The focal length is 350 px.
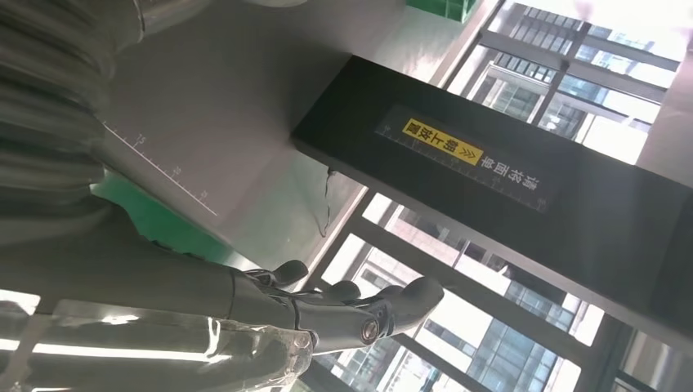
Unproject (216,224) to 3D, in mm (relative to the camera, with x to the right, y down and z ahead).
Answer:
(-145, 27, 395)

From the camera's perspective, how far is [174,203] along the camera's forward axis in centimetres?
32.8

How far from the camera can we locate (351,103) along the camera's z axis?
439 mm

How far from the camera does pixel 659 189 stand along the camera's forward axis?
13.79 inches

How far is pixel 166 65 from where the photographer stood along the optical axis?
258mm

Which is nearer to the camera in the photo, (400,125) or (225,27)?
(225,27)

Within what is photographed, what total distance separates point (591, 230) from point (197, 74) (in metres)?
0.390

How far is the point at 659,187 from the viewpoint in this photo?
351mm

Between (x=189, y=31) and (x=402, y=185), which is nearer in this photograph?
(x=189, y=31)

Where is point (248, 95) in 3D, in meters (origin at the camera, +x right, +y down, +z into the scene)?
(-0.095, -0.103, 0.344)

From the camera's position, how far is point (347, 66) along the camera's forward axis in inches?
18.28

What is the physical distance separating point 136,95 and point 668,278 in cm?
47.2

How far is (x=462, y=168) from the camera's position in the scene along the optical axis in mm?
387

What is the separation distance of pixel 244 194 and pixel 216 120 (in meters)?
0.111

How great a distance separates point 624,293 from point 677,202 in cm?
11.1

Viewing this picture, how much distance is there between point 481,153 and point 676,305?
0.219 metres

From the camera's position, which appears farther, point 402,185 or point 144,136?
point 402,185

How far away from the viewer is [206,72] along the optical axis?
291 millimetres

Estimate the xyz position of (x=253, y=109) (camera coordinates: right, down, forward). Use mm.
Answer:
(-94, -93, 359)

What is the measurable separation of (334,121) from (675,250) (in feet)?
1.208

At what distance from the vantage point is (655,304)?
0.312 metres
